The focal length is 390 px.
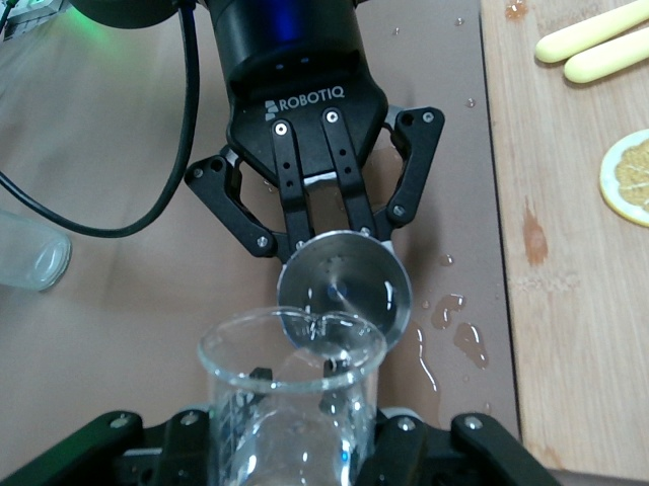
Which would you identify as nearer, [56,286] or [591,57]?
[591,57]

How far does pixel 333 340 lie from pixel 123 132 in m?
0.455

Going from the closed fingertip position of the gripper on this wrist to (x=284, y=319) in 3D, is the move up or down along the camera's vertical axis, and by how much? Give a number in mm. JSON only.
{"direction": "up", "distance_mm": 31}

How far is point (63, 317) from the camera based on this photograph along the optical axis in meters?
0.405

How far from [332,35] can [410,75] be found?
0.179 metres

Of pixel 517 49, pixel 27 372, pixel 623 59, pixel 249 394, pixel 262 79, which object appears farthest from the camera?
pixel 27 372

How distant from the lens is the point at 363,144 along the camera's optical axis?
0.182 m

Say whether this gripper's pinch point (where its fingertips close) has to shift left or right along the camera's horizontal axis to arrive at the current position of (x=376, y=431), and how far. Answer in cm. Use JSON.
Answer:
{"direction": "right", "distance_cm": 2.5}

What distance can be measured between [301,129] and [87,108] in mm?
491

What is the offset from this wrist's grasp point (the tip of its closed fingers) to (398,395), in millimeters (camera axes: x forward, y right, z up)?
(83, 56, -35)

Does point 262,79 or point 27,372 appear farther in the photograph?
point 27,372

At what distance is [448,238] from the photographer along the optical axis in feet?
0.878

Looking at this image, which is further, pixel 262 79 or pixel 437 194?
pixel 437 194

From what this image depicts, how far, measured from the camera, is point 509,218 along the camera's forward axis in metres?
0.238

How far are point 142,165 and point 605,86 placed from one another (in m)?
0.428

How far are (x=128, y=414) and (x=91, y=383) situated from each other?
0.309 meters

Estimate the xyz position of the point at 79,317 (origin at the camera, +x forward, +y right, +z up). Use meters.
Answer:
(0.395, -0.251, -0.074)

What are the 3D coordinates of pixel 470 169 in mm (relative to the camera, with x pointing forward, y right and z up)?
(279, 102, 54)

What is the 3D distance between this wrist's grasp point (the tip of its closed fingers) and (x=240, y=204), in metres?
0.092

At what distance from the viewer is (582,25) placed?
0.826 feet

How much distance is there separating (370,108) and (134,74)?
460 mm

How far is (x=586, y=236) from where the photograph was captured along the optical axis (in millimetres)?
217

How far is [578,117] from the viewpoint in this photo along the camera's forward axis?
241 millimetres

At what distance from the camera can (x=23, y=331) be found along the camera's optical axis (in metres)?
0.424

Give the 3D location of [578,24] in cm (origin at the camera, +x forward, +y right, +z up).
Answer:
(25.3, 16.4, 14.4)

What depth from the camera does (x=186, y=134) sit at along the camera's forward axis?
19.0cm

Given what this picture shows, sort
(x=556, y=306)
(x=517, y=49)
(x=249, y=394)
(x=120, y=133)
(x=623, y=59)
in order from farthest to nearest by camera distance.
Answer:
1. (x=120, y=133)
2. (x=517, y=49)
3. (x=623, y=59)
4. (x=556, y=306)
5. (x=249, y=394)
